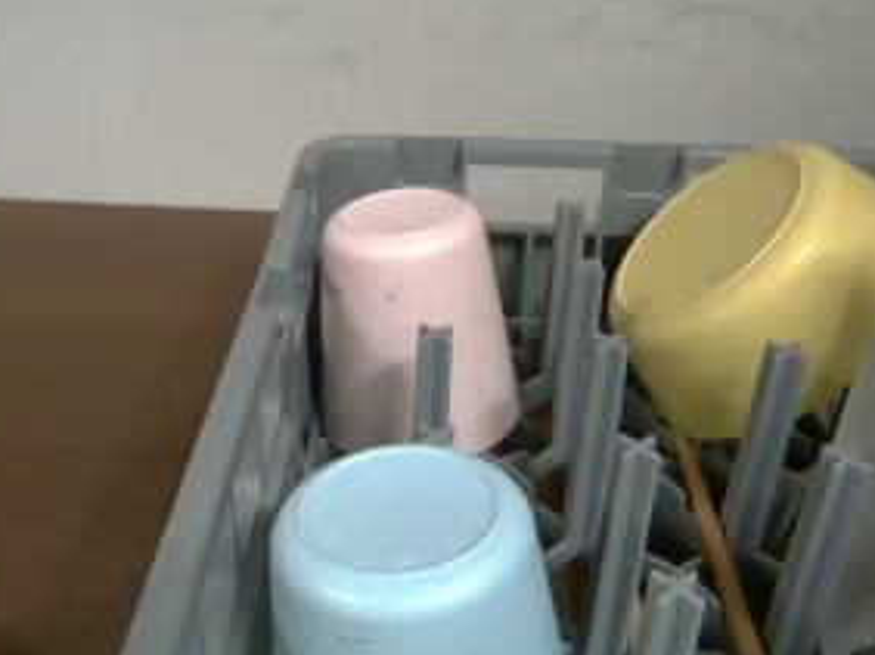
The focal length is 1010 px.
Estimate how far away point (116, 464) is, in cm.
41.0
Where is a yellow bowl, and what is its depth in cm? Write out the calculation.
Location: (777, 252)
Edges: (671, 423), (839, 158)
Apparent span = sqrt((839 - 671)^2 + (423 - 158)^2) = 314 px
Physical span: about 10.8 cm
Depth = focal length * physical span / apparent span = 1010 * 10.8 / 314 = 34.7 cm
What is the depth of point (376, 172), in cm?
40.4
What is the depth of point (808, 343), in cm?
33.5
